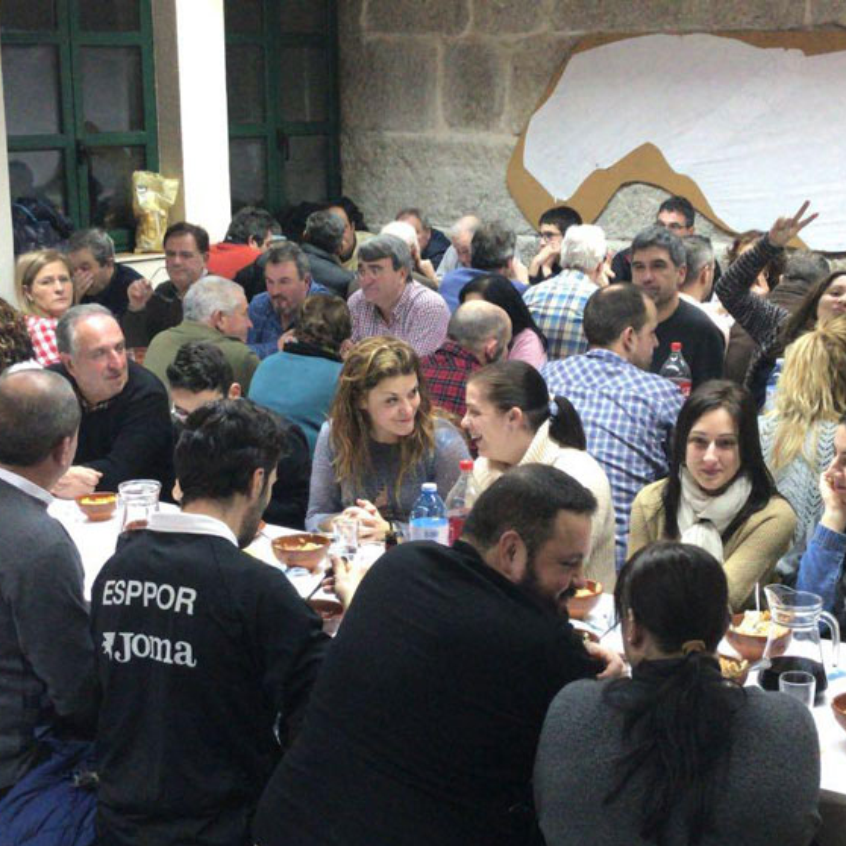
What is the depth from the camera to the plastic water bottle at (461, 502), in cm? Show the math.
Opposite edges: (468, 459), (448, 545)
Real span across the view ≈ 25.3 cm
Span in the image = sqrt((468 - 448)^2 + (545 - 459)^2) = 88 px
Focal length ≈ 1480 px
Depth = focal length * real span / span in the image = 1480 * 25.3 / 88 = 425.5 cm
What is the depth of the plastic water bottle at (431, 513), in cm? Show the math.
Opposite edges: (428, 481), (428, 541)
Real span across the view ≈ 16.1 cm
Span in the image = 541 - 481 = 60 px
Depth = focal length * real span / span in the image = 1480 * 16.1 / 60 = 397.1 cm
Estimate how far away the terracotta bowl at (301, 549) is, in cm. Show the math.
Opposite edges: (271, 544), (328, 551)
Real span across the view ≈ 15.7 cm
Span in the image = sqrt((328 - 271)^2 + (551 - 544)^2) = 57 px
Depth = focal length * real span / span in the image = 1480 * 15.7 / 57 = 407.6 cm
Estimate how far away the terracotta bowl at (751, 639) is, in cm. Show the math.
Opposite edges: (748, 610), (748, 661)
Real span across the view ≈ 11.4 cm
Span in the image = 661 - 610 = 51 px
Depth = focal length * real span / span in the image = 1480 * 11.4 / 51 = 330.8 cm
